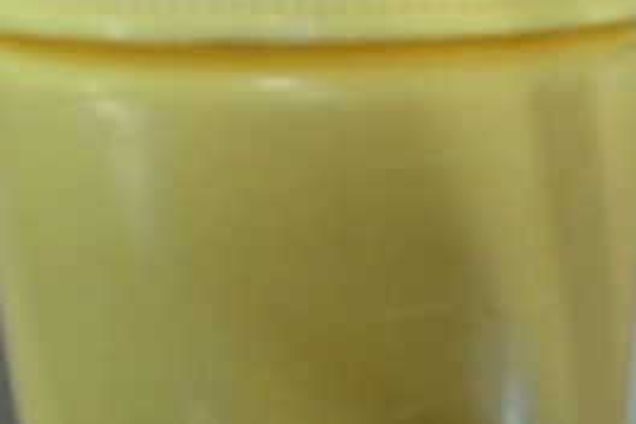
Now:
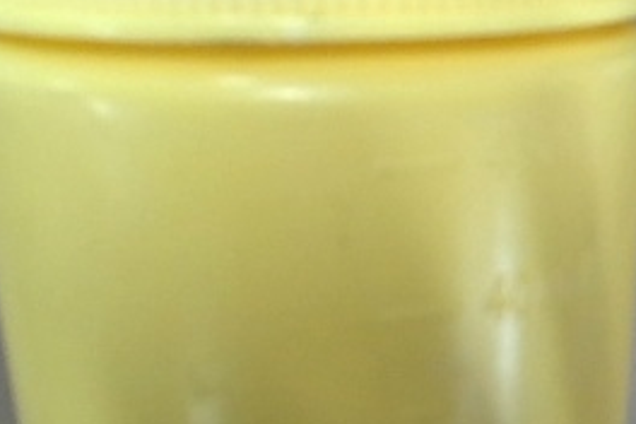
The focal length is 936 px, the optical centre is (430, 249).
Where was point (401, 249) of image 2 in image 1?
moved
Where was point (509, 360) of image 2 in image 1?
moved
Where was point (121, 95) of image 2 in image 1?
moved
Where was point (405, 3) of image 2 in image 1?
moved
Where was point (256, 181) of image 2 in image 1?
moved
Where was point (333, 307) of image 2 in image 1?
moved
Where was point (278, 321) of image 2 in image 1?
moved
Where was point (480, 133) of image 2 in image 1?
moved
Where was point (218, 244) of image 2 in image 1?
moved
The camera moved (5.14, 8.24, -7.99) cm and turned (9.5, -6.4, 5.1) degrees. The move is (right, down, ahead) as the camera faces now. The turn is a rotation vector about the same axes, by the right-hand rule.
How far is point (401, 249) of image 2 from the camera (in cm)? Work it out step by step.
In image 1: it moved, so can't triangulate
Depth ≈ 6.8 cm
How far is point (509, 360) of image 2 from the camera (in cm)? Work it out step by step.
In image 1: it moved, so can't triangulate
Depth ≈ 7.5 cm
